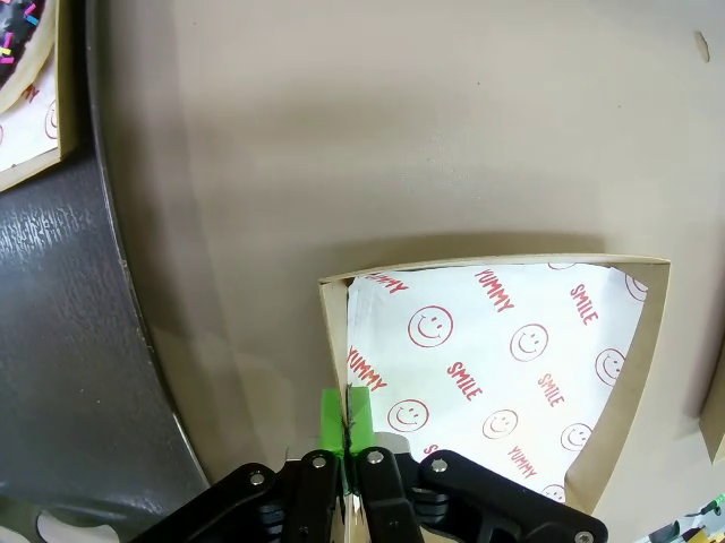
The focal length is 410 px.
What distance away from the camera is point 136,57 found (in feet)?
0.396

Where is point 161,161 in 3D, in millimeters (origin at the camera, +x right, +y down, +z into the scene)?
(-73, -42, 134)

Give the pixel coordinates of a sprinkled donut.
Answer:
(19, 43)

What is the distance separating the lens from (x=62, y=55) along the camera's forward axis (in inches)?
3.47

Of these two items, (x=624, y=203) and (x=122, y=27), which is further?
(x=624, y=203)

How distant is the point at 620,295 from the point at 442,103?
0.108 m

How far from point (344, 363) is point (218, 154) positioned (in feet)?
0.283

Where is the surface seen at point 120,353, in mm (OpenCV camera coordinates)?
(-104, 33, 154)

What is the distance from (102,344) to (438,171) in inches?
6.13

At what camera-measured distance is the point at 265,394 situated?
0.165 metres

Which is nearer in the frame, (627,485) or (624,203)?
(624,203)

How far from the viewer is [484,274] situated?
0.146 m

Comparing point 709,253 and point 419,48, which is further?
point 709,253

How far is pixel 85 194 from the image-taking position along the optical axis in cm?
13.2

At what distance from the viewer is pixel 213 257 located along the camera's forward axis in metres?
0.146

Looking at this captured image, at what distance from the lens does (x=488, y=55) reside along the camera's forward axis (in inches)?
4.98

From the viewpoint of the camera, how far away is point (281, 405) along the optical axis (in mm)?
167

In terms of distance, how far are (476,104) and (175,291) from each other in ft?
0.436
